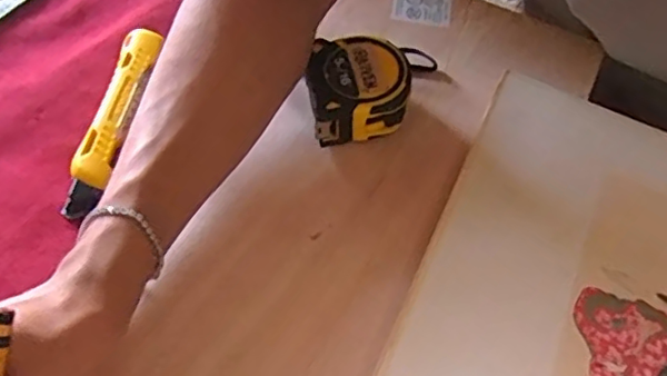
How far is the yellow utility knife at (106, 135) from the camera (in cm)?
41.2
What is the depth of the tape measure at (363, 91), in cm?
42.3
